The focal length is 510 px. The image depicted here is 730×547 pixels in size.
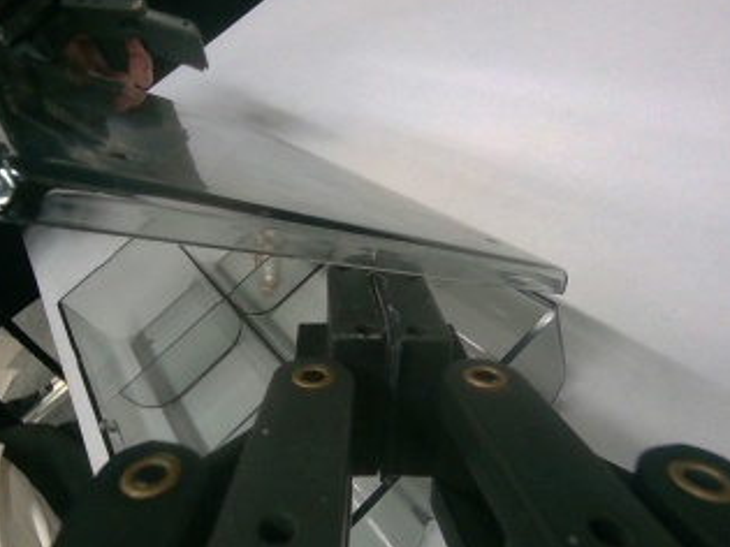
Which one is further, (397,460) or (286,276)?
(286,276)

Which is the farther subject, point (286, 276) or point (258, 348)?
point (286, 276)

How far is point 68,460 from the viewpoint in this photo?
0.281m

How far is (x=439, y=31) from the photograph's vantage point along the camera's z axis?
0.336 metres

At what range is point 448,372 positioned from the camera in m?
0.075

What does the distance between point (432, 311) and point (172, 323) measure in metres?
0.198

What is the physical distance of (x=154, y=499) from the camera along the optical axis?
0.051 metres

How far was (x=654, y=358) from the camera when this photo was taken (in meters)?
0.160

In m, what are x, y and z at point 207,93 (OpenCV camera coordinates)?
(-0.138, -0.157, 0.427)

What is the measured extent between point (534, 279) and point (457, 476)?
78 mm

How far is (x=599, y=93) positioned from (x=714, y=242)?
0.322 feet

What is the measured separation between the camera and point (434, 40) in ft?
1.085

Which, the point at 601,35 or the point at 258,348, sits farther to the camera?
the point at 601,35

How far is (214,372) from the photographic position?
0.721 ft

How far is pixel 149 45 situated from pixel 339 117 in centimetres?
12.4

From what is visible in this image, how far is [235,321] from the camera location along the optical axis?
235 mm

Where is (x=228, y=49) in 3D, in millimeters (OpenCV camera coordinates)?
(-132, -215, 472)
